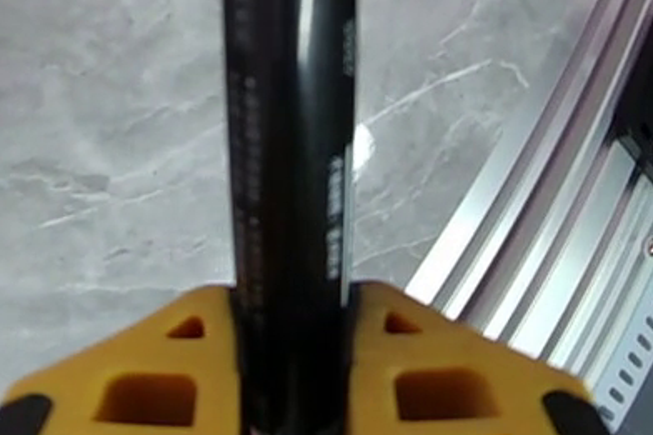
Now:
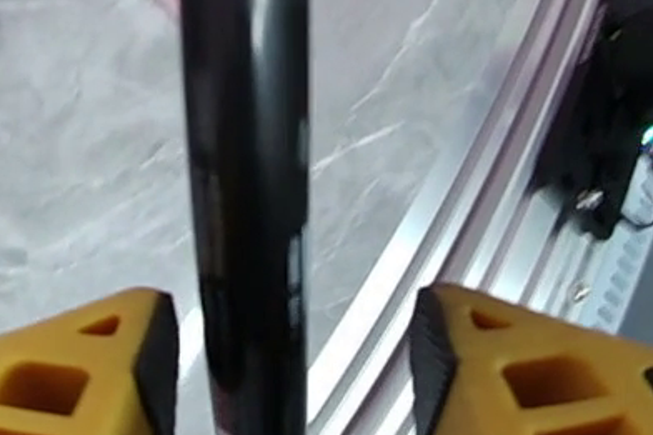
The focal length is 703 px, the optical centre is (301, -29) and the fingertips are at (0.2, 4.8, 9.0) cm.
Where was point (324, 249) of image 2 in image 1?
[410, 185]
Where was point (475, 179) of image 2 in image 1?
[554, 128]
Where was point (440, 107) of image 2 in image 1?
[526, 47]
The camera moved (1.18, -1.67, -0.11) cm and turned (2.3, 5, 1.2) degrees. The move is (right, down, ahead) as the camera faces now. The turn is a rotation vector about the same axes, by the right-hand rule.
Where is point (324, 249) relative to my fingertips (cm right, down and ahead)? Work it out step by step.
In image 1: (410, 185)
Lens distortion: too large to triangulate
Depth ~ 25.7 cm
Right of the camera ~ 0.9 cm
Down from the camera ~ 10.8 cm
Offset = (right, down, depth) - fingertips = (0.9, 10.8, 25.7) - (0.2, 4.8, 9.0) = (0.7, 6.0, 16.7) cm
Is that point where the fingertips would close? no
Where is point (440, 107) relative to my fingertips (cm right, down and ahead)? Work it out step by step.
In image 1: (526, 47)
Lens distortion: small
With the camera's turn undone = (526, 47) rotated by (-2.3, -5, -1.2) degrees = (463, 70)
Shift in y = 70 - 107 = -37 px
Pixels from centre = 70 - (-29) = 99 px
Depth = (focal length * move down - pixels from centre * move ahead) / shift = (703 * (-1.67) - 99 * (-0.11)) / (-37) = (-1174.01 - (-10.89)) / (-37) = -1163.12 / (-37) = 31.4 cm
Right of the camera ~ 6.4 cm
Down from the camera ~ 6.2 cm
Offset = (right, down, depth) - fingertips = (6.4, 6.2, 31.4) - (0.2, 4.8, 9.0) = (6.2, 1.4, 22.4) cm
Is that point where the fingertips would close? no
